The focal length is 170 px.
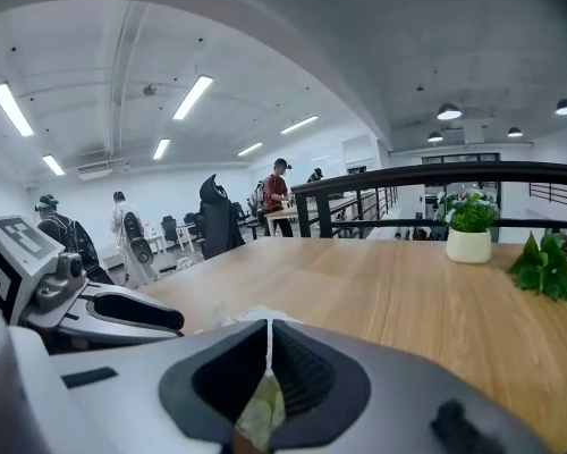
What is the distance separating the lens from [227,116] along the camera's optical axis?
4.17 metres

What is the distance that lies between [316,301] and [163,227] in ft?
18.03

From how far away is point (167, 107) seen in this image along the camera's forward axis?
2946 mm

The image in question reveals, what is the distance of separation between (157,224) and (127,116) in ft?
10.11

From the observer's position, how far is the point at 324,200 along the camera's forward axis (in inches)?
37.03

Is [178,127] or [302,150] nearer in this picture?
[178,127]

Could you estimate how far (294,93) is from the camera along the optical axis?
3.88m

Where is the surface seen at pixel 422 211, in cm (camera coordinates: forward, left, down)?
(549.0, -516.0, -62.1)

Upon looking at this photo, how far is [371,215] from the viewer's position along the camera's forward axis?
264.7 cm

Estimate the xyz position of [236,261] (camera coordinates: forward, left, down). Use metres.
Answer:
(0.651, 0.186, 0.137)

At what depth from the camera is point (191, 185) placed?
5.12 metres

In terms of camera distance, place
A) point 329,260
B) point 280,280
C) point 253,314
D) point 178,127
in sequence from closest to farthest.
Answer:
1. point 253,314
2. point 280,280
3. point 329,260
4. point 178,127

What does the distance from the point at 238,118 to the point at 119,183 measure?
3904 mm

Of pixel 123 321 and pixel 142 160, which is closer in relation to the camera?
pixel 123 321

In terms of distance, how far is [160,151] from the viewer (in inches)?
141.31

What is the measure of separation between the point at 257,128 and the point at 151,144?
3428 mm

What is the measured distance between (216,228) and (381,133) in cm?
436.1

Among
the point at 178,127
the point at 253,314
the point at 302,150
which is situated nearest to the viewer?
the point at 253,314

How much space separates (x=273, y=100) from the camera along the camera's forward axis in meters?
4.01

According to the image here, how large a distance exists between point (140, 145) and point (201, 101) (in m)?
2.44

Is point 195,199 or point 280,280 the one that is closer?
point 280,280

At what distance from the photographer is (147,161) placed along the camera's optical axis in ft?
13.44

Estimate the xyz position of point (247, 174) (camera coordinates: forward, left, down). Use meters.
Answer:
(5.740, 1.218, -1.840)
